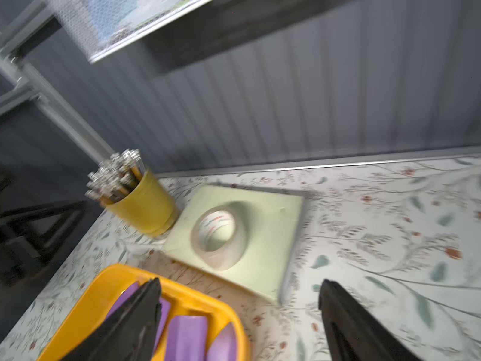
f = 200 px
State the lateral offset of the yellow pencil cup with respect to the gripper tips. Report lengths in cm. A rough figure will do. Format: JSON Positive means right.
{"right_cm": -21}
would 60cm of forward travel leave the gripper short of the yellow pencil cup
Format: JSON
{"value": false}
